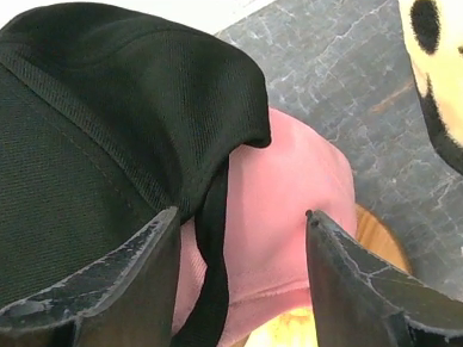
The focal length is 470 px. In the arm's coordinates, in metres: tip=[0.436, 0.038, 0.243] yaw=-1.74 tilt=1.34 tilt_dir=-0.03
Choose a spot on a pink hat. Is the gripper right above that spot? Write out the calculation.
Pink hat: at (286, 179)
Spot straight below the gripper: (262, 236)
Error right in the image ≈ 0.005 m
Error up in the image ≈ 0.023 m
Image right, in the arm's axes = (cos(yaw), sin(yaw)) = (cos(-1.74), sin(-1.74)) = (-0.168, -0.986)
Image up, in the arm's axes = (-sin(yaw), cos(yaw)) = (0.986, -0.168)
Move = error right * image right + error up * image up = 0.005 * (-0.168, -0.986) + 0.023 * (0.986, -0.168) = (0.022, -0.009) m
New position = tip + move = (0.436, 0.038) + (0.022, -0.009) = (0.458, 0.029) m
Length of the move = sqrt(0.022^2 + (-0.009)^2) = 0.024 m
Lined up (within 0.02 m)? 0.024 >= 0.02, so no
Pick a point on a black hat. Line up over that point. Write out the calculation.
Black hat: at (90, 118)
Spot straight below the gripper: (262, 236)
Error right in the image ≈ -0.040 m
Error up in the image ≈ 0.036 m
Image right, in the arm's axes = (cos(yaw), sin(yaw)) = (cos(-1.74), sin(-1.74)) = (-0.168, -0.986)
Image up, in the arm's axes = (-sin(yaw), cos(yaw)) = (0.986, -0.168)
Move = error right * image right + error up * image up = -0.040 * (-0.168, -0.986) + 0.036 * (0.986, -0.168) = (0.042, 0.033) m
New position = tip + move = (0.436, 0.038) + (0.042, 0.033) = (0.478, 0.071) m
Length of the move = sqrt(0.042^2 + 0.033^2) = 0.053 m
Lined up already (within 0.02 m)? 0.053 >= 0.02, so no
